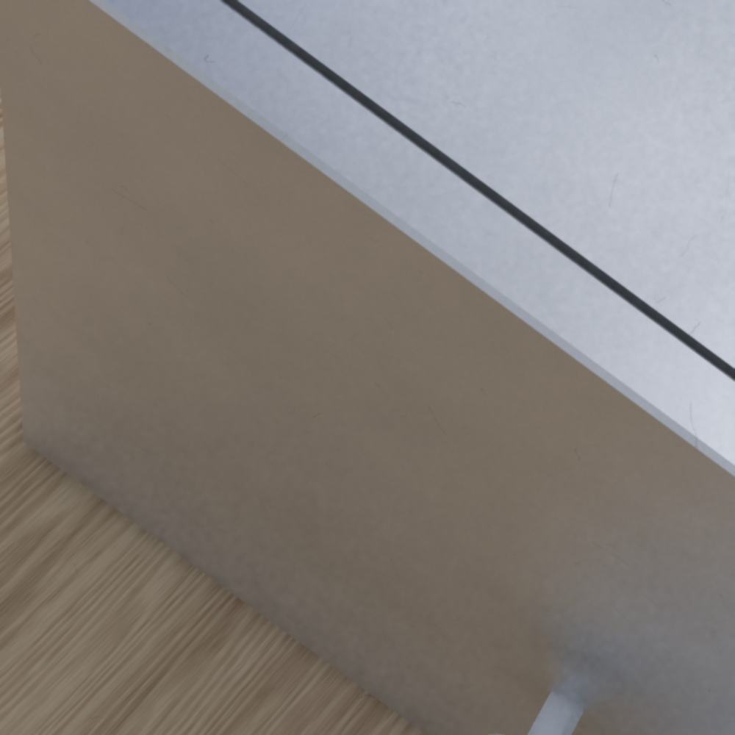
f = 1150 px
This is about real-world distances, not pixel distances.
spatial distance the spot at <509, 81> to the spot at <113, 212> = 85 mm
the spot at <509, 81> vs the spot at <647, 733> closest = the spot at <509, 81>
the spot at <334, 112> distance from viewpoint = 175 mm
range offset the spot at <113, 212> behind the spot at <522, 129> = 43 mm
